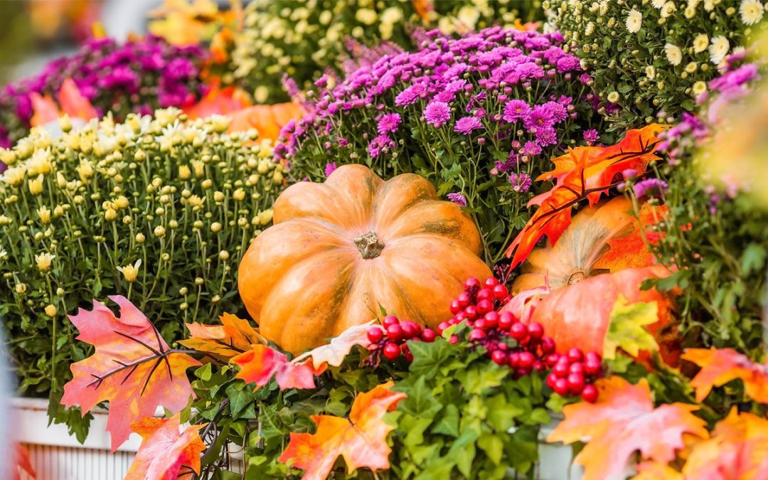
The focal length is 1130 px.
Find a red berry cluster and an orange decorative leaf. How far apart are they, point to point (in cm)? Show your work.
Red berry cluster: pixel (397, 337), depth: about 99.3 cm
Orange decorative leaf: pixel (583, 183), depth: about 106.5 cm
Gap across the image: about 22.4 cm
Depth gap = 106.5 - 99.3 = 7.2 cm
Distance = sqrt(gap across the image^2 + depth gap^2) = sqrt(22.4^2 + 7.2^2) = 23.5 cm
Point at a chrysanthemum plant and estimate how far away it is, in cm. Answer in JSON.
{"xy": [455, 122], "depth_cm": 115.9}
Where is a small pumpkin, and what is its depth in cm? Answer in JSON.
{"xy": [355, 257], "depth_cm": 111.1}
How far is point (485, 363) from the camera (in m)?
0.955
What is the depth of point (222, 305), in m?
1.225
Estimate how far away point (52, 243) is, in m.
1.180
